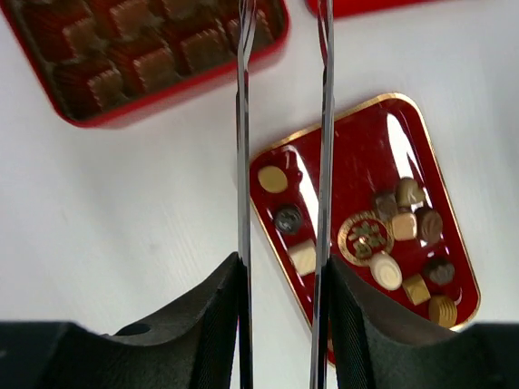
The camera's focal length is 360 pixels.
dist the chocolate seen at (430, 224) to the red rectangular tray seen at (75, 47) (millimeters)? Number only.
341
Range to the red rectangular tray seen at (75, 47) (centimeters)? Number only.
28.5
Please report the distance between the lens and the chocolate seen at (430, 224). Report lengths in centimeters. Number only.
33.3
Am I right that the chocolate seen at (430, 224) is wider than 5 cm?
no
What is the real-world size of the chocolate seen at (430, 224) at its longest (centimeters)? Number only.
3.4
